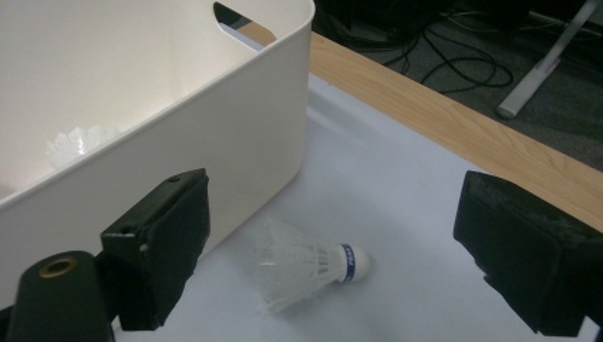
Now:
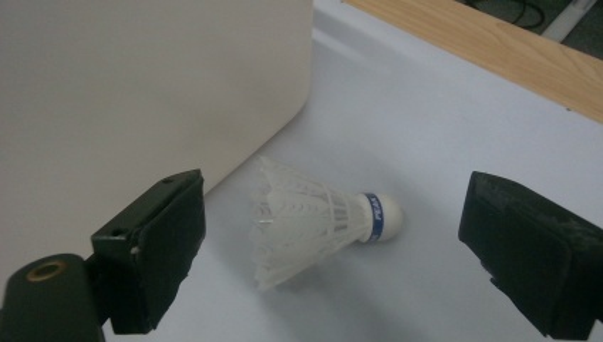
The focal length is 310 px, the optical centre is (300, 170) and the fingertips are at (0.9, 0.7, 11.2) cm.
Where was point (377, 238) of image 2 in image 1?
[350, 278]
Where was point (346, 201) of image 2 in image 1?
[327, 250]
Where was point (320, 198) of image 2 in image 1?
[308, 248]
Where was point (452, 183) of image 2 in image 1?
[411, 234]
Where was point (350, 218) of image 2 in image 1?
[330, 263]
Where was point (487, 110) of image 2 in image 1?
[439, 178]
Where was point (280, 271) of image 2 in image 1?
[277, 302]
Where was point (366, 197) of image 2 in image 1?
[342, 247]
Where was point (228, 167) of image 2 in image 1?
[237, 221]
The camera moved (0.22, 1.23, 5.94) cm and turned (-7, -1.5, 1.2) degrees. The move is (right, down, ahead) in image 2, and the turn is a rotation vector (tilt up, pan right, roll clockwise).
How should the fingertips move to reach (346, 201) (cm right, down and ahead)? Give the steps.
In image 1: (327, 250)
Lens distortion: small
Corrected for the turn = (327, 250) rotated by (7, 1.5, -1.2) degrees = (336, 210)
Shift in x = 336 − 346 = -10 px
Pixels from centre = 336 − 300 = 36 px
Depth = (focal length × move right − pixels from centre × move ahead) / shift = (310 × 0.22 − 36 × 5.94) / (-10) = (68.2 − 213.84) / (-10) = -145.64 / (-10) = 14.6 cm
Right of the camera = (x − centre x) × depth / focal length = (346 − 300) × 14.6 / 310 = 2.2 cm
Down from the camera = (y − centre y) × depth / focal length = (201 − 170) × 14.6 / 310 = 1.5 cm
From the fingertips = (right, down, depth) − fingertips = (2.2, 1.5, 14.6) − (0.9, 0.7, 11.2) = (1.3, 0.8, 3.4) cm
Between the fingers? no
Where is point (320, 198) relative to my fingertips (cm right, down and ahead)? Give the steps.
In image 1: (308, 248)
Lens distortion: small
Corrected for the turn = (308, 248) rotated by (7, 1.5, -1.2) degrees = (317, 209)
Shift in y = 209 − 198 = 11 px
Pixels from centre = 209 − 170 = 39 px
Depth = (focal length × move down − pixels from centre × move ahead) / shift = (310 × 1.23 − 39 × 5.94) / 11 = (381.3 − 231.66) / 11 = 149.64 / 11 = 13.6 cm
Right of the camera = (x − centre x) × depth / focal length = (320 − 300) × 13.6 / 310 = 0.9 cm
Down from the camera = (y − centre y) × depth / focal length = (198 − 170) × 13.6 / 310 = 1.2 cm
From the fingertips = (right, down, depth) − fingertips = (0.9, 1.2, 13.6) − (0.9, 0.7, 11.2) = (0.0, 0.5, 2.4) cm
Between the fingers? no
